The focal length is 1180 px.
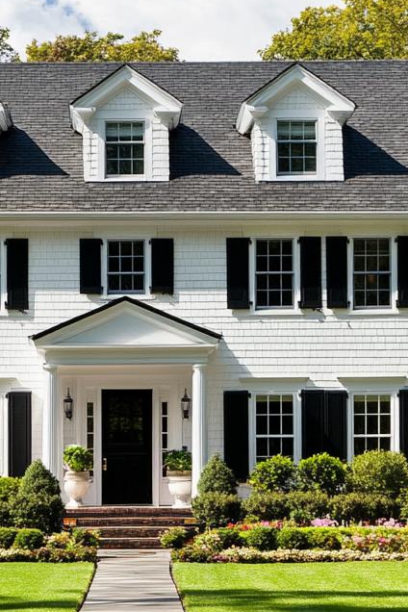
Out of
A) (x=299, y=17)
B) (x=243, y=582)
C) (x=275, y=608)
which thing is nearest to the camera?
(x=275, y=608)

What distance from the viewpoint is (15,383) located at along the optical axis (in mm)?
23574

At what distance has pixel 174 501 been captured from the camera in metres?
23.2

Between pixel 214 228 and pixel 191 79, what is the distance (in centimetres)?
459

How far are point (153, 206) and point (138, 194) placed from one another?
1.55ft

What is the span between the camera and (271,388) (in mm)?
24014

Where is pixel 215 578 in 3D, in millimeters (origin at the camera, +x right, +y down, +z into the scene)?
(154, 3640, 15586)

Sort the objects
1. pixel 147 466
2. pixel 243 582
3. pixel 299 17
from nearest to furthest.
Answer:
1. pixel 243 582
2. pixel 147 466
3. pixel 299 17

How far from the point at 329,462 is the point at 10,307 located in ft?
23.1

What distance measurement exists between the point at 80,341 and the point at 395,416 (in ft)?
21.4

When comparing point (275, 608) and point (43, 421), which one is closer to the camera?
point (275, 608)

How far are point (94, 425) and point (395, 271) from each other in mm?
6877

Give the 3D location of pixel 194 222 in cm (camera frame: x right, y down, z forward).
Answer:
(-19, -167, 2409)

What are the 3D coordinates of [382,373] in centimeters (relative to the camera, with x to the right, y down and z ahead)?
(359, 138, 2408)

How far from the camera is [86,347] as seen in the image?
22.7 meters

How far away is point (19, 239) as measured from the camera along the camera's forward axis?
23.9 meters

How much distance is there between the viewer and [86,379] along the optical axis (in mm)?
24065

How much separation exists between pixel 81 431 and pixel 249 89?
873 cm

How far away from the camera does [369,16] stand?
1624 inches

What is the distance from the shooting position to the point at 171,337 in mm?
22935

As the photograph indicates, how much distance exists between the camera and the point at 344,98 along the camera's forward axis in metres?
24.7

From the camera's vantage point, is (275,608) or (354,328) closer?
(275,608)

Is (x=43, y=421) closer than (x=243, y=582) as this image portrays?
No
